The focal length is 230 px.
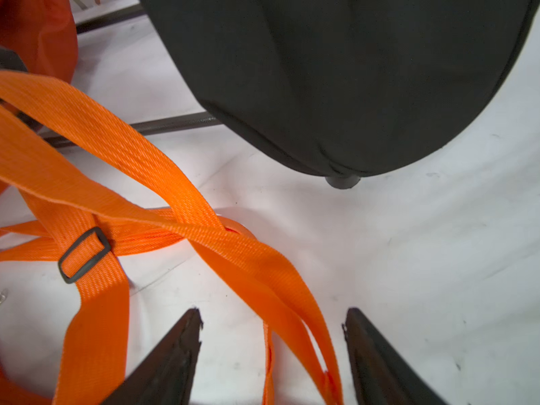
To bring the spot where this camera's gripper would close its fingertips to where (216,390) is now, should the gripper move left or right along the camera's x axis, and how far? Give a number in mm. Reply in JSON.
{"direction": "left", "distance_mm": 37}

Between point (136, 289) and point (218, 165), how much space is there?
4.66 inches

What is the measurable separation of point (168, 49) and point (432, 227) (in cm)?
16.8

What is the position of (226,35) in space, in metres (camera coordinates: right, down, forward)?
(-0.013, -0.045, 0.064)

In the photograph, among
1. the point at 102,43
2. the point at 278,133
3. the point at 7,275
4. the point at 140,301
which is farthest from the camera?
the point at 102,43

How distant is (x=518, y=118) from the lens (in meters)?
0.151

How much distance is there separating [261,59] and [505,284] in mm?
172

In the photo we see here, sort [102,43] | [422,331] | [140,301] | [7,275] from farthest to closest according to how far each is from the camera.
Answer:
1. [102,43]
2. [7,275]
3. [140,301]
4. [422,331]

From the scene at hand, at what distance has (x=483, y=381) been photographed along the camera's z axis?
12.2cm

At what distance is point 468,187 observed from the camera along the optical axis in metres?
0.148

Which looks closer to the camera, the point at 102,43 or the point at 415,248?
the point at 415,248

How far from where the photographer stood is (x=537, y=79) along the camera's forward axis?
155 millimetres

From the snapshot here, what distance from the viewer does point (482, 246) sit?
0.450 feet

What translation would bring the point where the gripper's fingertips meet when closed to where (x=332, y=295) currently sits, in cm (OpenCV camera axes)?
(4.0, 1.0, 5.5)

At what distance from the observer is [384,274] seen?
0.147 meters

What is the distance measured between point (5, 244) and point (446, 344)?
1.323 ft

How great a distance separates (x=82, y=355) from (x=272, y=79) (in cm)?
19.0

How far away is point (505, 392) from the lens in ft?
0.389

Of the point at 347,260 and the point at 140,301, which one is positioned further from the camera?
the point at 140,301

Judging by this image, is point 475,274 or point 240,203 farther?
point 240,203

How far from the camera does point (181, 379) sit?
8.2cm

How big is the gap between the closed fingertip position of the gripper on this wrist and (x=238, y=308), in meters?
0.076

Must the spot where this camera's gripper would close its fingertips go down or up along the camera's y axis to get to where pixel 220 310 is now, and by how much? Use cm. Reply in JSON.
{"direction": "down", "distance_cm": 2.6}

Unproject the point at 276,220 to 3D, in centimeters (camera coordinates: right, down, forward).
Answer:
(0.5, 1.2, 17.5)

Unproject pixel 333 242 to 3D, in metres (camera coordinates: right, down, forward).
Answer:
(0.045, 0.026, 0.160)

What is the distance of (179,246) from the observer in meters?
0.192

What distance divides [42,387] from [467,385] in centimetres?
29.9
